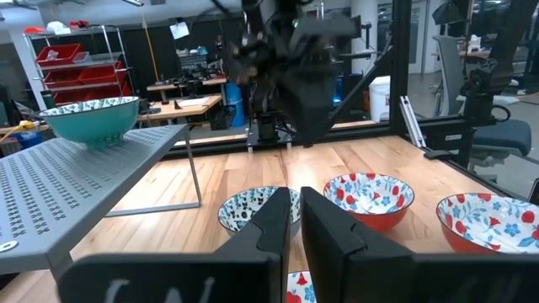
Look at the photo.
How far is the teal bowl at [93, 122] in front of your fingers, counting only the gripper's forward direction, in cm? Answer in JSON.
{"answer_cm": 22.9}
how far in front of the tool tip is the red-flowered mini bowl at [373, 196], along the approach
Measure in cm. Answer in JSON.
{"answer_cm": 28.1}
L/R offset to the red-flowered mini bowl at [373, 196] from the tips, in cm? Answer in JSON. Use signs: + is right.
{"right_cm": 14.8}
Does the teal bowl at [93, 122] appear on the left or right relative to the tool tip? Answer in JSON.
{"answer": "left"}
